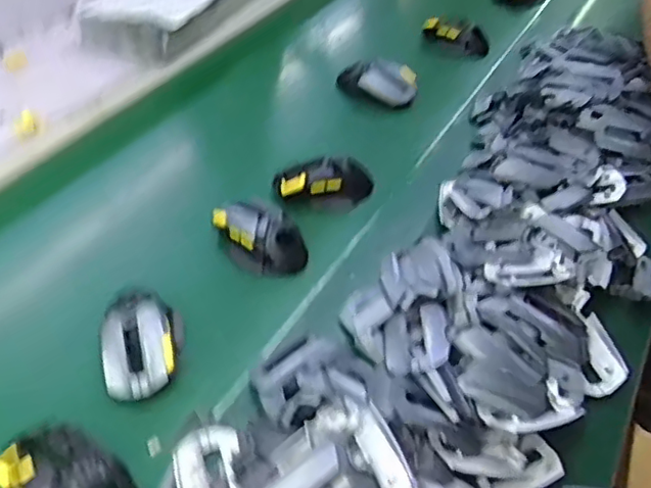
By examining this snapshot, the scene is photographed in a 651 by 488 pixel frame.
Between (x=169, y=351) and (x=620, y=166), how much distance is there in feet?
1.884

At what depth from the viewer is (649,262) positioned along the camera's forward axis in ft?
2.211

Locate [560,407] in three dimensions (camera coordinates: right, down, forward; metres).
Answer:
(0.191, 0.133, 0.516)

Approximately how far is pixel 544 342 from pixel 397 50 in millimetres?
1209

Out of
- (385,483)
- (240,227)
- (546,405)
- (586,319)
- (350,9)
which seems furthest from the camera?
(350,9)

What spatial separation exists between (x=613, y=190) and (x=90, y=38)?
755 mm

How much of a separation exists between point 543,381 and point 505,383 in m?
0.039

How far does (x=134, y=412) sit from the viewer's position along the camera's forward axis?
1122 millimetres

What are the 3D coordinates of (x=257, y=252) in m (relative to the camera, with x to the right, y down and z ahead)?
(-0.071, 0.009, 0.651)

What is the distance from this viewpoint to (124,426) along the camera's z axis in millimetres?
1125

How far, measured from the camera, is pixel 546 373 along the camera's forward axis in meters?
0.543

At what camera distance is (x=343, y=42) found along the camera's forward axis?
1700 millimetres

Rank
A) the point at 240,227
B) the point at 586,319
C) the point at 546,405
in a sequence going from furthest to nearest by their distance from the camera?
the point at 240,227 → the point at 586,319 → the point at 546,405

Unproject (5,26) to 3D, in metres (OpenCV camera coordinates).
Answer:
(-0.511, -0.349, 1.004)

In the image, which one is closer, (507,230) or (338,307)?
(338,307)

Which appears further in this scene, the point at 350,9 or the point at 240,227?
the point at 350,9

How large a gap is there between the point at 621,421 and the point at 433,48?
68.0cm

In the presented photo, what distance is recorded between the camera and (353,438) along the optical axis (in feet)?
1.561

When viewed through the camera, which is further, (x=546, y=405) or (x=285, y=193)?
(x=285, y=193)

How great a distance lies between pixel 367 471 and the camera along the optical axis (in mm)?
466

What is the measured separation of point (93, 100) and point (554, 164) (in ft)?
1.997

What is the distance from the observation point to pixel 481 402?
51.0 cm

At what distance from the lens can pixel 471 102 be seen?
86.6cm
